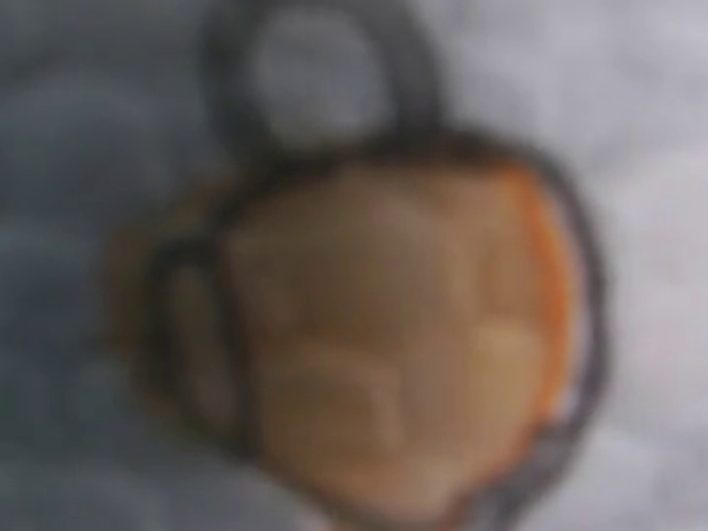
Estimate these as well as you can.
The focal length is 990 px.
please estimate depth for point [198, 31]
I'd say 0.050 metres.
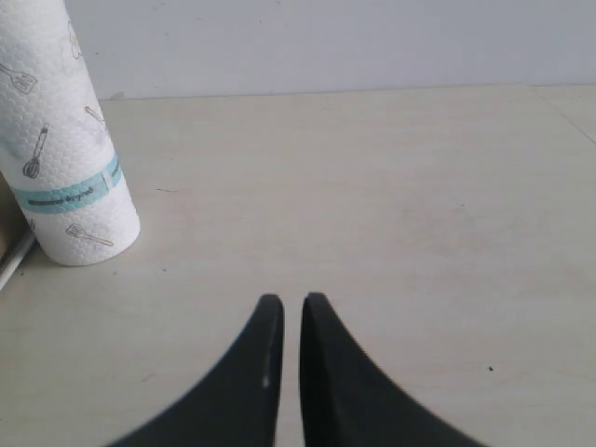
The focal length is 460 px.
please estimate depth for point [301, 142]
I'd say 0.546 metres.
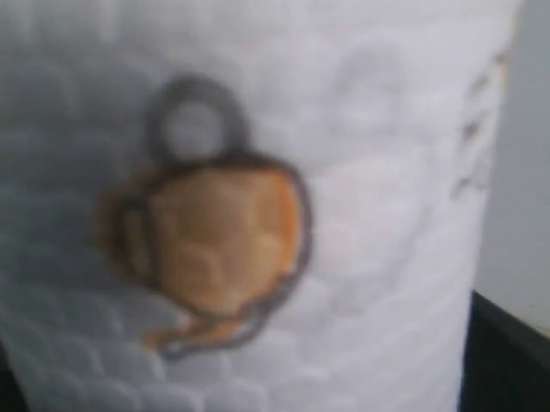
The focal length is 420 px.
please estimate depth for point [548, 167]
I'd say 0.321 metres.
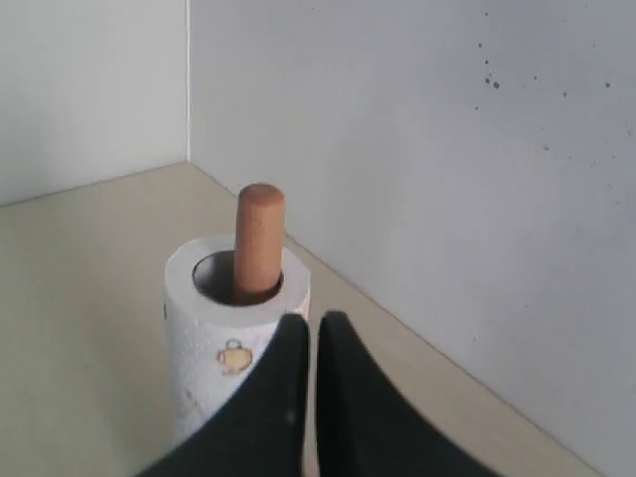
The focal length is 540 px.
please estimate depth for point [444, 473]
I'd say 0.065 metres.
